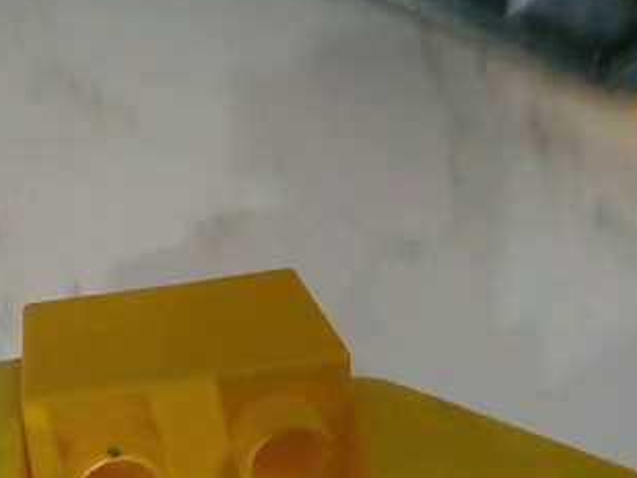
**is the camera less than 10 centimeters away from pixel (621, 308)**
No.

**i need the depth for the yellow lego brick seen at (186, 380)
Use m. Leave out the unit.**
0.077

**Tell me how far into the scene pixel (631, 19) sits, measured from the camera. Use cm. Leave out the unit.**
17.1

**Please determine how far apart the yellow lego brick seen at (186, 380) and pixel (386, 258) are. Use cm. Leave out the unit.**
13.6

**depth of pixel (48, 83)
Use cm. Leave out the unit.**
16.3

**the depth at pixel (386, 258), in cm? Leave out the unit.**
20.9

